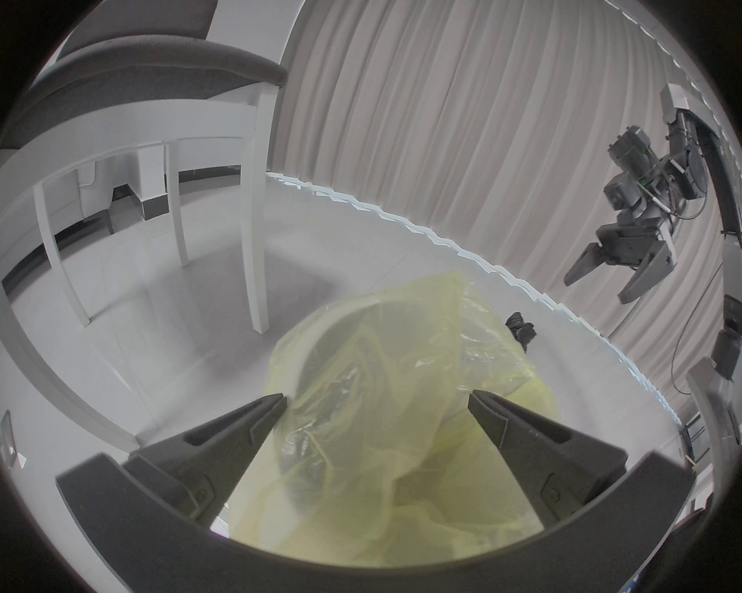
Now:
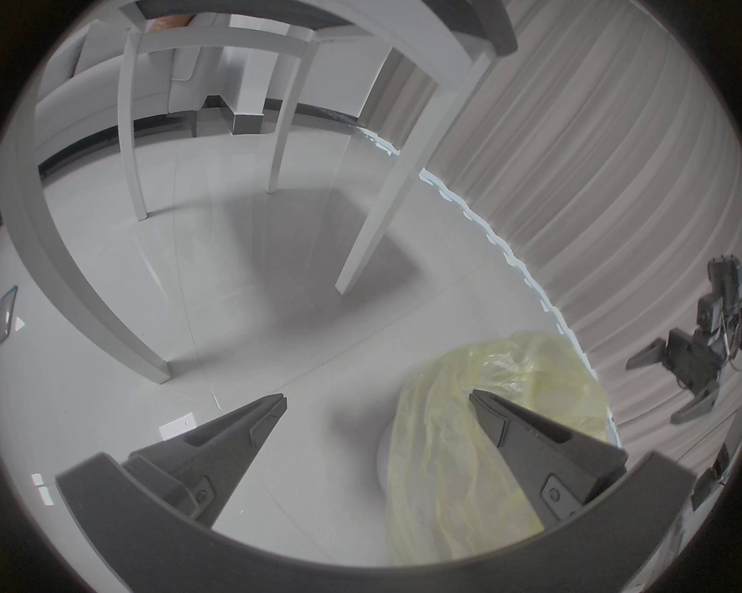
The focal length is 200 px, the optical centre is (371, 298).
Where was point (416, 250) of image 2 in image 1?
[331, 268]
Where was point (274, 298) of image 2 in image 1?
[205, 356]
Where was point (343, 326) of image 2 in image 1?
[269, 360]
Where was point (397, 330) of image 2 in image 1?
hidden
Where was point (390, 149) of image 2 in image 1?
[299, 183]
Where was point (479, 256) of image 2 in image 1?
[402, 250]
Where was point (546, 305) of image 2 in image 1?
[487, 268]
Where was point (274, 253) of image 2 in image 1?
[197, 318]
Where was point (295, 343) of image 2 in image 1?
[229, 388]
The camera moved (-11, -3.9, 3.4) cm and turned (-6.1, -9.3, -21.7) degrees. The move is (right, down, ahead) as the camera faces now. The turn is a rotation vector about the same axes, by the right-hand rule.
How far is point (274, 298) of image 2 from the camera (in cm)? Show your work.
In image 1: (205, 356)
Lens distortion: too large to triangulate
Depth by eye ≈ 32.3 cm
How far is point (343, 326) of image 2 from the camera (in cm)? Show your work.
In image 1: (269, 360)
Lens distortion: too large to triangulate
Depth by eye ≈ 35.0 cm
